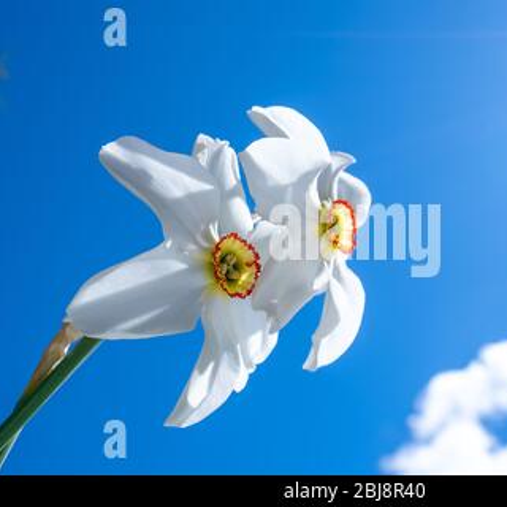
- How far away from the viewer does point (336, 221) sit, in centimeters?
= 26.1
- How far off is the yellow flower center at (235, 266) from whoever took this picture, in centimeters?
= 24.7
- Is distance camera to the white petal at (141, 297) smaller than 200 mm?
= No
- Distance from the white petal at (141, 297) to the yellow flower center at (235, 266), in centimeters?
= 2.1
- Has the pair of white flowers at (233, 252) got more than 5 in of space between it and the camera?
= Yes
